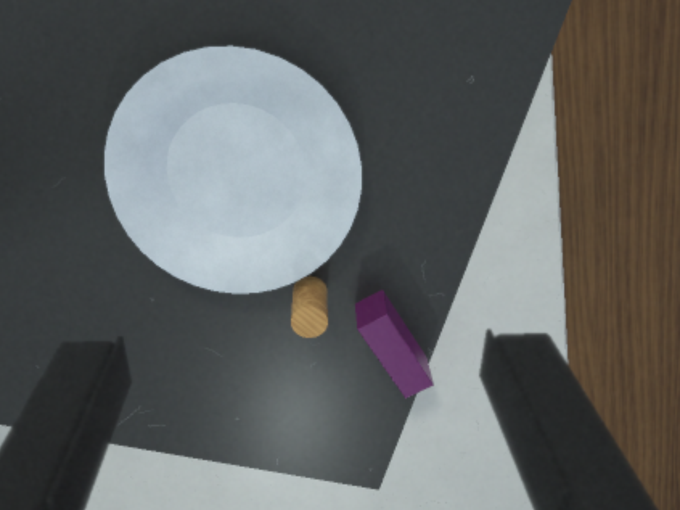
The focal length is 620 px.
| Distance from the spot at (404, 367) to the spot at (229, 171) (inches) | 7 |
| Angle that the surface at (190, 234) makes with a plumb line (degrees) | 63 |
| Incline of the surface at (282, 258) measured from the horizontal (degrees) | 26 |
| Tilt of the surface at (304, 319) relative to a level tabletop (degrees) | 1 |
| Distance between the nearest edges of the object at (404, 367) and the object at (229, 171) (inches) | 2 |
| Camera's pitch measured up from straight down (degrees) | 26 |
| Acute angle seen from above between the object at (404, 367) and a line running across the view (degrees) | 59 |
